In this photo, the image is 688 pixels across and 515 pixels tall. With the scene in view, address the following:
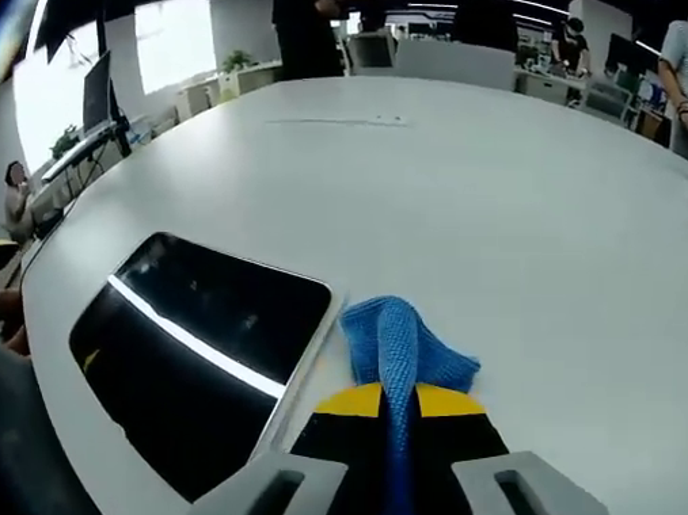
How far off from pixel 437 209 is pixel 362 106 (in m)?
0.405

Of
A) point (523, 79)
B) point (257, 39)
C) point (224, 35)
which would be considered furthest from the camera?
point (257, 39)

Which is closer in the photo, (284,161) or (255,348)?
(255,348)

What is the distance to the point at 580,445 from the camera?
3.19 inches

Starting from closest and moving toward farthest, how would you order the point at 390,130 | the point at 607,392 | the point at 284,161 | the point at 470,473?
the point at 470,473
the point at 607,392
the point at 284,161
the point at 390,130

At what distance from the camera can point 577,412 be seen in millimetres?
94

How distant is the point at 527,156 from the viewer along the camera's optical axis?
318mm

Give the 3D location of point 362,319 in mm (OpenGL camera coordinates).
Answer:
(9, -29, -134)

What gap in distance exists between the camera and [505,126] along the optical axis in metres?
0.418

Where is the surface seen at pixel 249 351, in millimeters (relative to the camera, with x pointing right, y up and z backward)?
(-55, -52, -149)

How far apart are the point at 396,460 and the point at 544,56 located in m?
3.426

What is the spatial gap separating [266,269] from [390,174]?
17.0 centimetres

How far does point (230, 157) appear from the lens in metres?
0.392

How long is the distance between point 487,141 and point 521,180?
0.411 feet

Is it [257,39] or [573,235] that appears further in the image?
[257,39]

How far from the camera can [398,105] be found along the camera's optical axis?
53.3 centimetres

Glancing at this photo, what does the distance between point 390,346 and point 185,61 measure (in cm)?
540.4

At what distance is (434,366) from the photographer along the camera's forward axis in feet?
0.363

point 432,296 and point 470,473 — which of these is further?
point 432,296

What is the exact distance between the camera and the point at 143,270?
216mm

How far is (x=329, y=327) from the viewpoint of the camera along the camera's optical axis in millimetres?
156

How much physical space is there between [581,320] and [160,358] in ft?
0.897

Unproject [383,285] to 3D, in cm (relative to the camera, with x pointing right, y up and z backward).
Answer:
(2.5, -1.8, -18.0)
